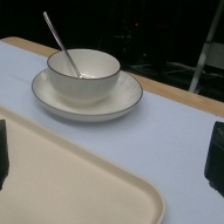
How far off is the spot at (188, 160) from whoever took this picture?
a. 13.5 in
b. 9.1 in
a
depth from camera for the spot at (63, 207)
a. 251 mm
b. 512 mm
a
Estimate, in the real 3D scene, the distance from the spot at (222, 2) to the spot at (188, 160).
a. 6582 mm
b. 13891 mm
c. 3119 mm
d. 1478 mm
d
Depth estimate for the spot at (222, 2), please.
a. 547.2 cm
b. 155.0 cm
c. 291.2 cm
b
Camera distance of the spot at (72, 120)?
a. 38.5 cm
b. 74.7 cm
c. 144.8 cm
a
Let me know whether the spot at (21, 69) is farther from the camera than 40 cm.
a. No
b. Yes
b
